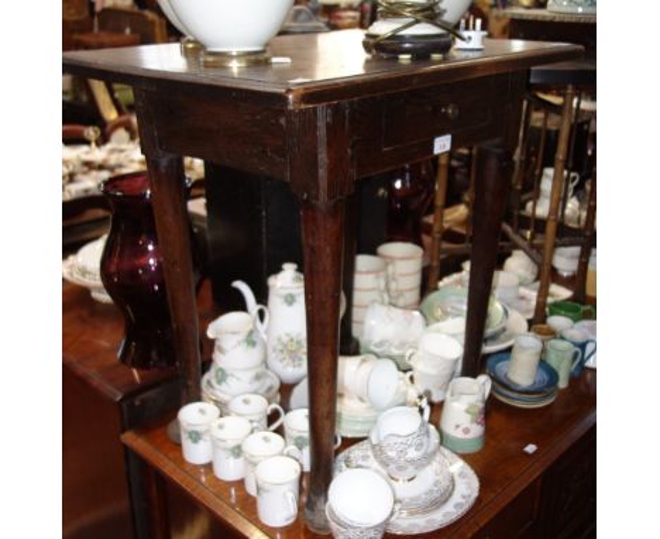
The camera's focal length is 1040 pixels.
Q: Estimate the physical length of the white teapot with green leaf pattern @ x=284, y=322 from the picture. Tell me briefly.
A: 0.19 m, roughly.
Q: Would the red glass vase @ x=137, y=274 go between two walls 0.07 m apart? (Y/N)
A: N
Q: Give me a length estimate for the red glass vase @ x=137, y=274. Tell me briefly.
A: Estimated 0.32 m.
